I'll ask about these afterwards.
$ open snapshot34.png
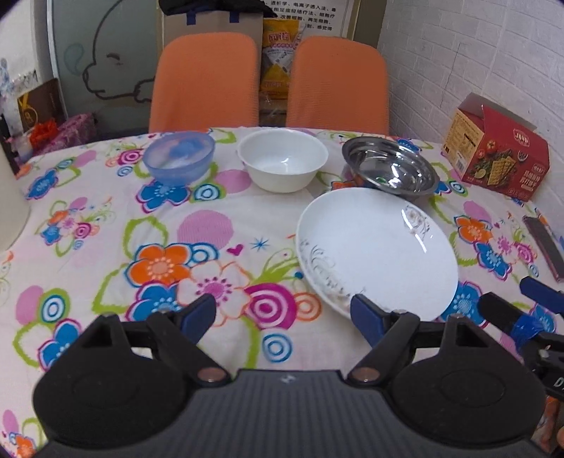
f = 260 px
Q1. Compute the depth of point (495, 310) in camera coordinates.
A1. approximately 12.7 cm

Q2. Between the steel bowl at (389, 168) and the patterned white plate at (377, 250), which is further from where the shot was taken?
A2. the steel bowl

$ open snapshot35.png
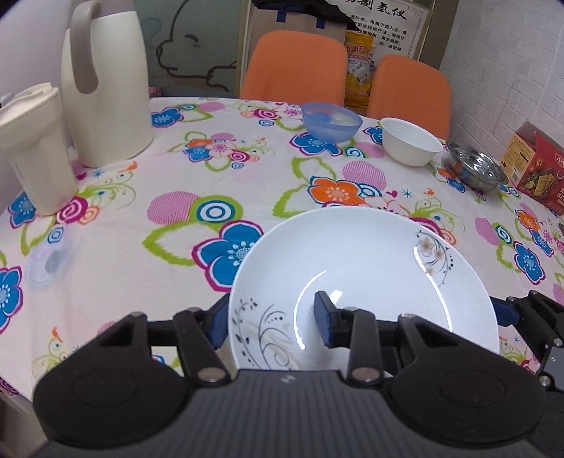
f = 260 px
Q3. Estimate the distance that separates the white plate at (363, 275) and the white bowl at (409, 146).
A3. approximately 27.1 cm

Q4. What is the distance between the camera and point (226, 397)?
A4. approximately 5.1 cm

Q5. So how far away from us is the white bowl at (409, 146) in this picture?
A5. approximately 35.6 cm

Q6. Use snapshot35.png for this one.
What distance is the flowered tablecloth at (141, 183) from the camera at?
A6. approximately 27.7 cm

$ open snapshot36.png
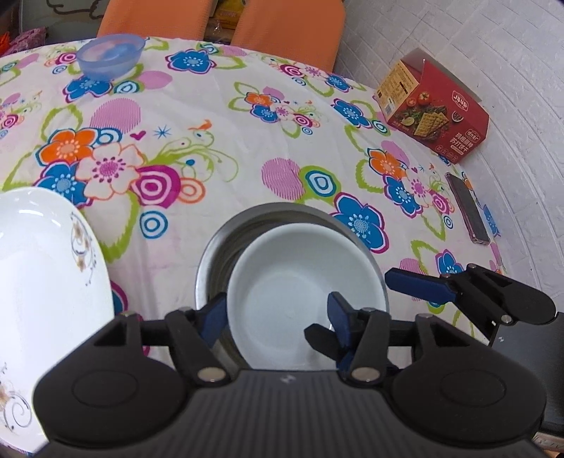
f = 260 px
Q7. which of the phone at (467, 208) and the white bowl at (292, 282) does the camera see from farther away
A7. the phone

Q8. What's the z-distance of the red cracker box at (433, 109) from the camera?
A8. approximately 41.4 cm

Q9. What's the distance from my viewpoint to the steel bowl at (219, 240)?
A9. approximately 16.5 cm

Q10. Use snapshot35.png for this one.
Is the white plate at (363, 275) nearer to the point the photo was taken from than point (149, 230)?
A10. yes

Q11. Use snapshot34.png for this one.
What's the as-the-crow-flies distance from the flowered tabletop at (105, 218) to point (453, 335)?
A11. approximately 36.4 cm

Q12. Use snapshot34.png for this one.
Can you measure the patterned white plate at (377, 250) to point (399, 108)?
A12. approximately 97.0 cm

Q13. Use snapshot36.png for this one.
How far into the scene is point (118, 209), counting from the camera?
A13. approximately 18.7 cm

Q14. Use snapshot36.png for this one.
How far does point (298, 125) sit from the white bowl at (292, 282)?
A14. approximately 23.7 cm

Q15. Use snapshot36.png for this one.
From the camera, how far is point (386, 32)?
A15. approximately 72.2 cm

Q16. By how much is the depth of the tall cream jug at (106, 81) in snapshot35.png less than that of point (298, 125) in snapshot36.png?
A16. 12.2 cm

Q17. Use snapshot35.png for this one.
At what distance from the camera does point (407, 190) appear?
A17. approximately 34.4 cm

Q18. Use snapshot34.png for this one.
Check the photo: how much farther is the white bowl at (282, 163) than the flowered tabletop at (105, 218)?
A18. approximately 9.6 cm

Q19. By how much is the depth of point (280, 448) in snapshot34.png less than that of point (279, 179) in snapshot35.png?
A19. 27.7 cm

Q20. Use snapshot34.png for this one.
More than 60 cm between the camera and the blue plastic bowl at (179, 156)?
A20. no

